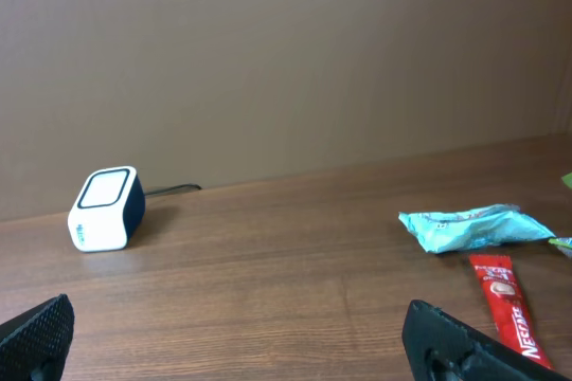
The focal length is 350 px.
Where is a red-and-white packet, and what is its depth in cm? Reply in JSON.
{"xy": [492, 266], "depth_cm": 32.9}
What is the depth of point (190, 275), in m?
0.423
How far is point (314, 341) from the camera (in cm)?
30.5
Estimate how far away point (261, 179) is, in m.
0.641
